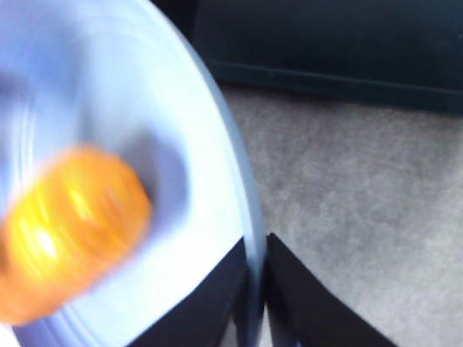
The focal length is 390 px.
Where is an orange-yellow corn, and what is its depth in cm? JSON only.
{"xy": [62, 235], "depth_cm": 14.4}
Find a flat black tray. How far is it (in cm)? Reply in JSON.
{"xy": [362, 16], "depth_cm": 19.6}
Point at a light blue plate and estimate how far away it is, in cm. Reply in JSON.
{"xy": [105, 76], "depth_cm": 15.7}
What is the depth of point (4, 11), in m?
0.159
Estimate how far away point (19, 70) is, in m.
0.180
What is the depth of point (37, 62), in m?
0.175
